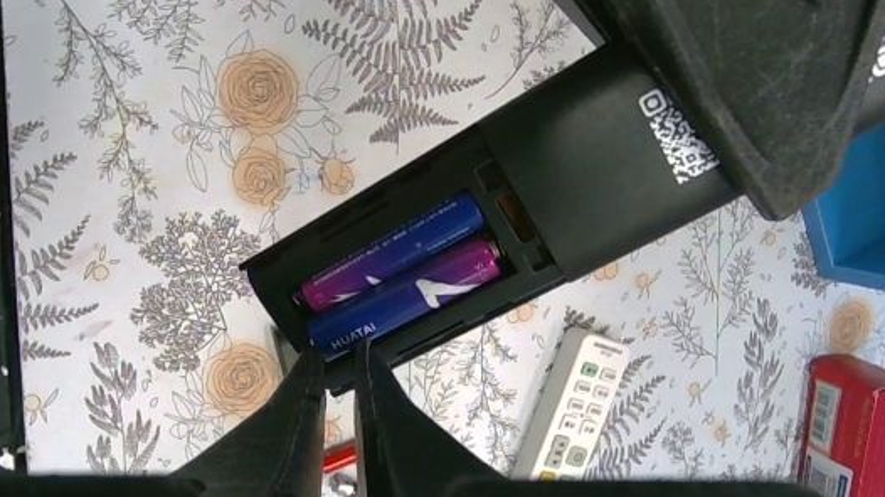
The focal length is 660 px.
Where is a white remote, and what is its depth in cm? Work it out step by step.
Position in the image: (574, 400)
Edges: (539, 399), (604, 423)
Size in the image = sqrt((604 - 539)^2 + (423 - 399)^2) = 69 px
Actual size: about 4.0 cm
Distance = focal length * actual size / size in the image = 660 * 4.0 / 69 = 38.3 cm
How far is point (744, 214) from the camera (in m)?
0.409
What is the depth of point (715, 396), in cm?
43.1
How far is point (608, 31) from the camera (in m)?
0.128
